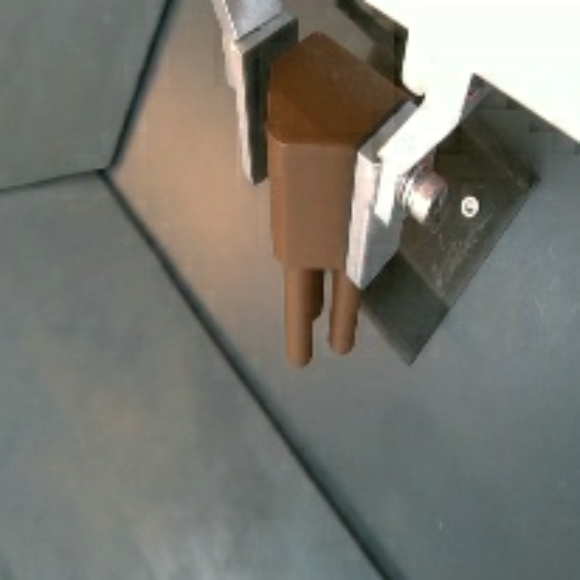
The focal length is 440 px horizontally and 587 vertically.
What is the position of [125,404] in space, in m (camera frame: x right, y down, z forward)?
(-0.134, 0.070, 0.359)

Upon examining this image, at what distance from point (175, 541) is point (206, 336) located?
123 millimetres

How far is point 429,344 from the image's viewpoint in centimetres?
29.5

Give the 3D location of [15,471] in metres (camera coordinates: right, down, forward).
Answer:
(-0.214, 0.106, 0.342)

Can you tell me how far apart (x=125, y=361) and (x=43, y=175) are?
16.4cm

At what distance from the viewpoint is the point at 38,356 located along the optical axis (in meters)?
0.370

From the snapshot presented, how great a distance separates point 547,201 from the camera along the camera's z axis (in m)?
0.251

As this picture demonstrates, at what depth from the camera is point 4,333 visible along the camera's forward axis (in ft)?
1.231

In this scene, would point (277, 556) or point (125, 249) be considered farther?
point (125, 249)

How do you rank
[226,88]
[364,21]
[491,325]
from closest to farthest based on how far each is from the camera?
[364,21]
[491,325]
[226,88]

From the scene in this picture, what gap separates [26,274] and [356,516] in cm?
32.4

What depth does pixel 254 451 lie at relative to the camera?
0.349 metres

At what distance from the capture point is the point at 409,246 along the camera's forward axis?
0.939 feet

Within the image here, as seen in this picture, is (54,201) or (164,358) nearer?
(164,358)

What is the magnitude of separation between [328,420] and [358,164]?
0.825 ft

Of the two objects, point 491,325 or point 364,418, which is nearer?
point 491,325

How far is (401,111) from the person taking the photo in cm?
11.7

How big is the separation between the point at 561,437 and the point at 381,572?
6.02 inches

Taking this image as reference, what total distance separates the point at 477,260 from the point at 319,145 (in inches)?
6.95

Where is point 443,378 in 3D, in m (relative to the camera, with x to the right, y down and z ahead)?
(0.103, 0.045, 0.294)

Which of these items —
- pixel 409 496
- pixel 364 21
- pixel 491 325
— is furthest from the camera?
pixel 409 496

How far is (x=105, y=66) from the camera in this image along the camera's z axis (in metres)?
0.377

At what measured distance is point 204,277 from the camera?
385mm
